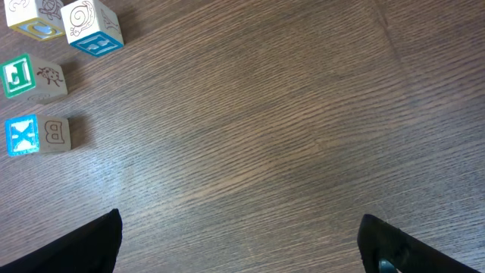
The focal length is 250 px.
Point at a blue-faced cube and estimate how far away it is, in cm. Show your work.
Pixel: (92, 25)
Edges: (66, 34), (118, 20)
Size in pixels = √((118 - 66)² + (34 - 20)²) = 54 px
True size ≈ 4.2 cm
Distance = focal length × true size / size in pixels = 250 × 4.2 / 54 = 19.4 cm
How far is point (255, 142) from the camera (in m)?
0.19
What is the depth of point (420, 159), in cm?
17.5
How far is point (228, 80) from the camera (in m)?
0.20
